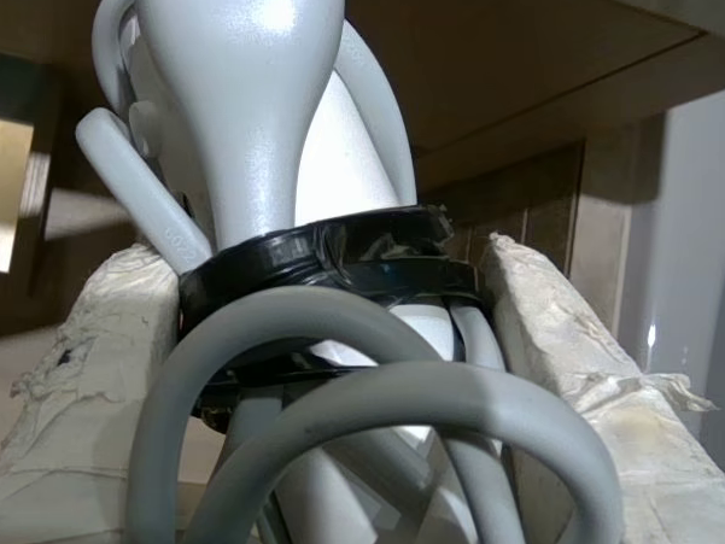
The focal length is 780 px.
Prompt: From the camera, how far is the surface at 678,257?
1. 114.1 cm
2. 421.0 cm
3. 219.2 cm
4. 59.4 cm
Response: 4

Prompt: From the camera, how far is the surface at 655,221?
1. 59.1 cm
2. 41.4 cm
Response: 1

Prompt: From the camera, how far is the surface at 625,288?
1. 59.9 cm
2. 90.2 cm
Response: 1

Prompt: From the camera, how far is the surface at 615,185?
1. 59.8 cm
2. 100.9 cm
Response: 1

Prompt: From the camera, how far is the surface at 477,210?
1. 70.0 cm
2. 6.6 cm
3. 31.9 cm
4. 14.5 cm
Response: 1

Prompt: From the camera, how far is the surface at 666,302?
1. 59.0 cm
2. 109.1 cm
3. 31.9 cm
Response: 1

